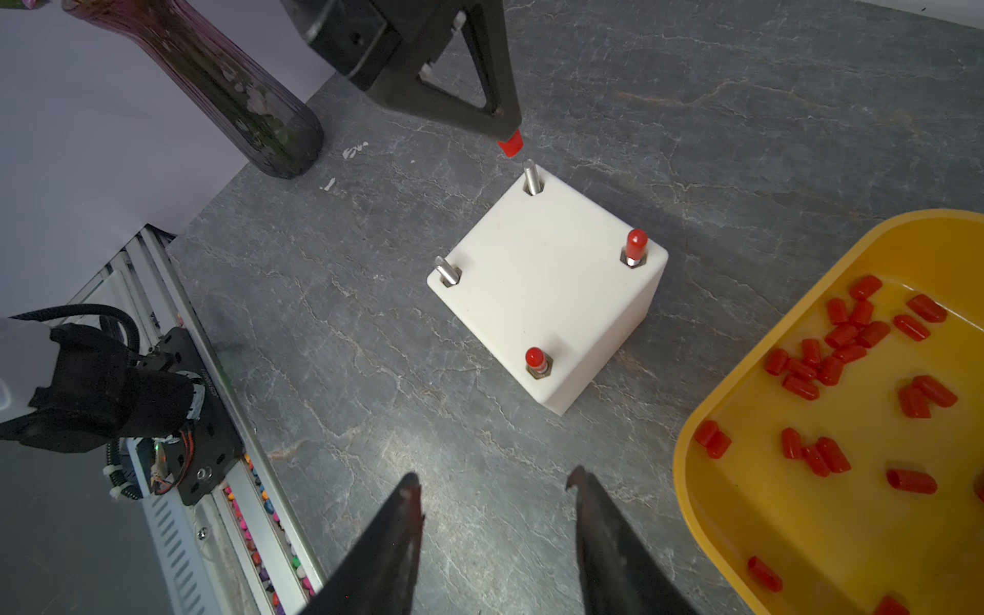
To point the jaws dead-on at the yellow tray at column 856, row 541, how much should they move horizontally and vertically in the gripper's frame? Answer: 222 mm to the right, 132 mm down.
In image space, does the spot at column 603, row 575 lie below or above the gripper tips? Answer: Below.
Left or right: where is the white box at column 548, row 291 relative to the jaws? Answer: Right.
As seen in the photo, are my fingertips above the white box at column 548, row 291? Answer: No.
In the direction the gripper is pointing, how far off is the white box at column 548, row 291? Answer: ~123 mm.
